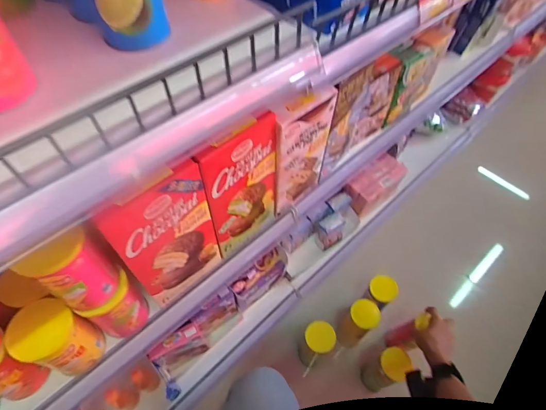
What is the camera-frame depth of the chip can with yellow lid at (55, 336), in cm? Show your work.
Edges: (5, 336), (105, 336)
Physical span across the line of sight ≈ 12.6 cm
Span in pixels = 105 - 5 = 100 px
Focal length ≈ 350 px
Depth = focal length × physical span / span in pixels = 350 × 12.6 / 100 = 44.1 cm
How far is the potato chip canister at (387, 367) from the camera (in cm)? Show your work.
Edges: (360, 379), (411, 358)
Physical span across the line of sight ≈ 13.5 cm
Span in pixels = √((411 - 360)² + (379 - 358)²) = 55 px
Depth = focal length × physical span / span in pixels = 350 × 13.5 / 55 = 85.9 cm
